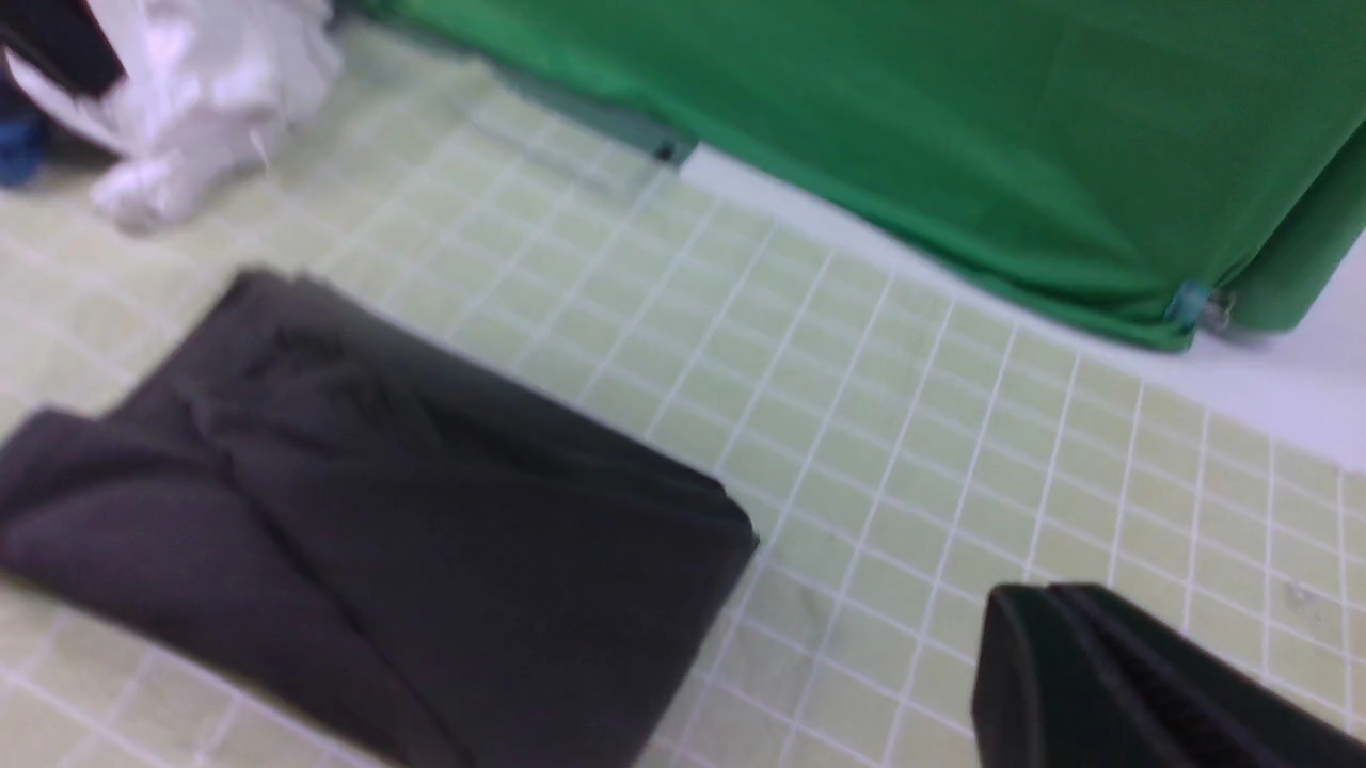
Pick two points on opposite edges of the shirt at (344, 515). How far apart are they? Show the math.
Physical size ≈ 33.5 cm
Edge pixels: (117, 405), (682, 680)
Size in the image = sqrt((682 - 117)^2 + (680 - 405)^2) = 628 px
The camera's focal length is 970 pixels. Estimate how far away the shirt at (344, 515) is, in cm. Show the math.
Distance = focal length * physical size / size in the image = 970 * 33.5 / 628 = 51.7 cm
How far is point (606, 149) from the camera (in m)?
0.711
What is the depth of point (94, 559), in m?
0.465
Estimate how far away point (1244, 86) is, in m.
0.593
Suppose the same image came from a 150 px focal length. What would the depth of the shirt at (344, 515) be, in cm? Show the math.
Distance = focal length * physical size / size in the image = 150 * 33.5 / 628 = 8.0 cm
